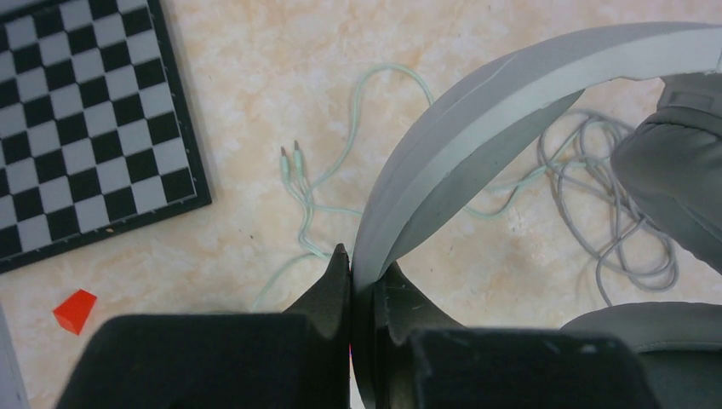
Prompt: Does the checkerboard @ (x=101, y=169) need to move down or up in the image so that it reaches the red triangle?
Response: Down.

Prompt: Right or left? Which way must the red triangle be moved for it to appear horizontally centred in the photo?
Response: Right.

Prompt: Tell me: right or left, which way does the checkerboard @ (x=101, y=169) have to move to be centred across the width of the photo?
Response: Right.

